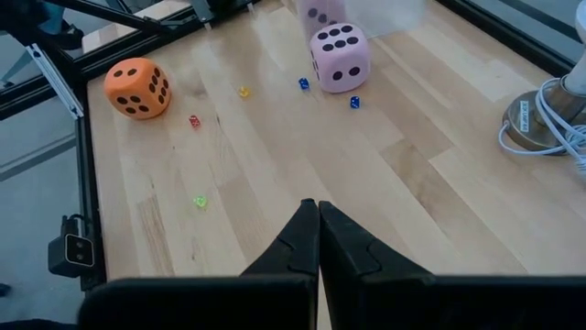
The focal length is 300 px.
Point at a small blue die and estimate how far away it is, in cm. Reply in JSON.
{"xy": [354, 100], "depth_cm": 47.3}
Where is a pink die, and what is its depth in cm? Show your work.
Location: (339, 44)
Edge pixels: (333, 25), (349, 89)
Size in the image = √((349 - 333)² + (89 - 25)²) = 66 px
Physical size ≈ 10.3 cm
Depth = focal length × physical size / size in the image = 300 × 10.3 / 66 = 46.8 cm
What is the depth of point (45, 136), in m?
1.815
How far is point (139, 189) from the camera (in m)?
0.479
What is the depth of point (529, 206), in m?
0.356
